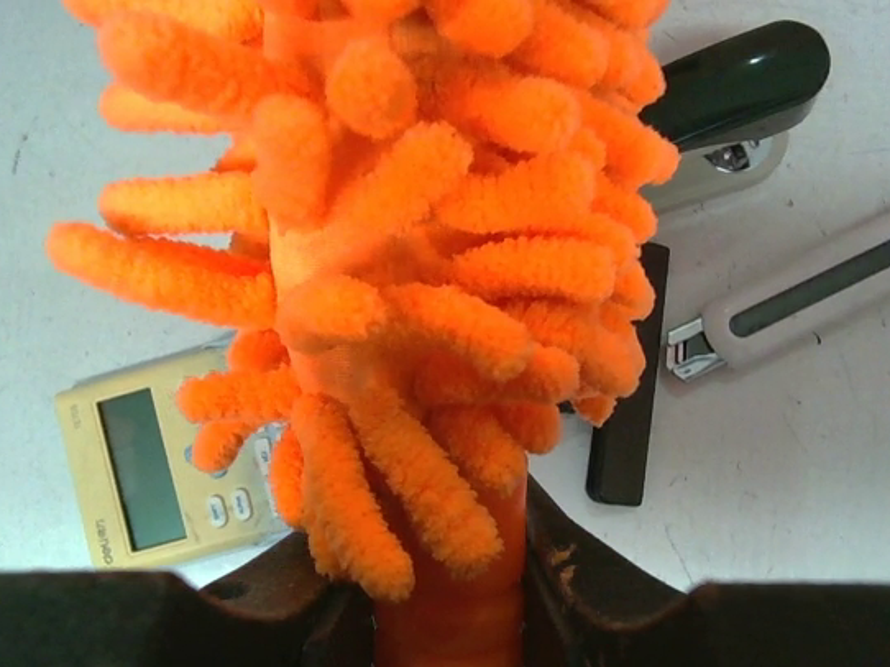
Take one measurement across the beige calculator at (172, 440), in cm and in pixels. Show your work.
True size ≈ 7.6 cm
Endpoints: (153, 362), (200, 553)
Size in the image = √((200 − 153)² + (553 − 362)²) = 197 px
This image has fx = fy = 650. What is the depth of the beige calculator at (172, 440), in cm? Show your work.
Distance from the camera = focal length × true size ÷ size in the image = 650 × 7.6 ÷ 197 = 25.1 cm
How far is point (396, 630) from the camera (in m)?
0.09
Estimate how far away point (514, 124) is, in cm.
7.2
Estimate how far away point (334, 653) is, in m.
0.07
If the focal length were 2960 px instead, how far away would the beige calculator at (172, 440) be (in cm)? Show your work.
Distance from the camera = focal length × true size ÷ size in the image = 2960 × 7.6 ÷ 197 = 114.2 cm
